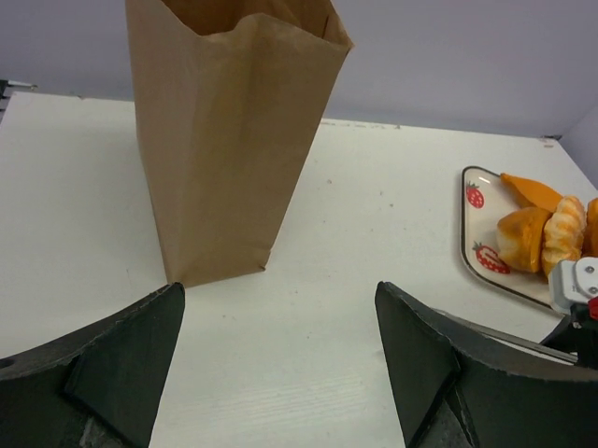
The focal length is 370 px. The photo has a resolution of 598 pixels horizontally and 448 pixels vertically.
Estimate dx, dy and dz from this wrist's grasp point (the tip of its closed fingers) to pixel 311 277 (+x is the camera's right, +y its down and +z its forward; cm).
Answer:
(1.7, 4.2, 33.1)

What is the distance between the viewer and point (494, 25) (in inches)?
24.51

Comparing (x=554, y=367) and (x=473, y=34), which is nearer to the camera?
(x=554, y=367)

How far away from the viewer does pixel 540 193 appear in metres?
0.64

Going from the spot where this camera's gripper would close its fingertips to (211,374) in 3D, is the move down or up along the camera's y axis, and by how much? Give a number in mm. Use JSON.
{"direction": "down", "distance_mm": 130}

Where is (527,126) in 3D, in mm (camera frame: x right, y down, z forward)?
(529, -239, 856)

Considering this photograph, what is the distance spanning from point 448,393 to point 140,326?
0.275 feet

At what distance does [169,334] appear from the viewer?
12.9cm

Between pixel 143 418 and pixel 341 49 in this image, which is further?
pixel 341 49

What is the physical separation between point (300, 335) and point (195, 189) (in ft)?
0.74

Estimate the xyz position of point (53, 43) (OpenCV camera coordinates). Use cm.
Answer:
(-36.4, -26.6, 52.1)

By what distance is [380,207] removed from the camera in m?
0.59

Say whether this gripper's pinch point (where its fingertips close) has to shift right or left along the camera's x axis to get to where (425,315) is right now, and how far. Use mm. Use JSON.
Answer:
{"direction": "right", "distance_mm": 43}

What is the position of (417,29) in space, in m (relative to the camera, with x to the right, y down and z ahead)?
(0.188, -0.330, 0.603)

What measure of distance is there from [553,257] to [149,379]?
22.54 inches

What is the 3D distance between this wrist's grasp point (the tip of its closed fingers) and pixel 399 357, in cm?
5.3

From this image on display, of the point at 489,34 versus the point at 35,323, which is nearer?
the point at 35,323

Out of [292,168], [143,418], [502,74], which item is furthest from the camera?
[502,74]

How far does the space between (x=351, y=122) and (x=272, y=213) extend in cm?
40.2

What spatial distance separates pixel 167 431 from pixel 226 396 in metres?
0.06

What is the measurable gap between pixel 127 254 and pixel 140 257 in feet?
0.05

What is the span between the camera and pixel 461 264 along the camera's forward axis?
558 mm

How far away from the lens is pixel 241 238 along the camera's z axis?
381mm

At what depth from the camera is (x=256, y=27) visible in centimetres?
21.8

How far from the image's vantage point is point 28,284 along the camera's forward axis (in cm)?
38.5

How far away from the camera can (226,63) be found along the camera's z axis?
8.45 inches

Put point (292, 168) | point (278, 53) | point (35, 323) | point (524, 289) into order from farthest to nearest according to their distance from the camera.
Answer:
point (524, 289) > point (35, 323) > point (292, 168) > point (278, 53)
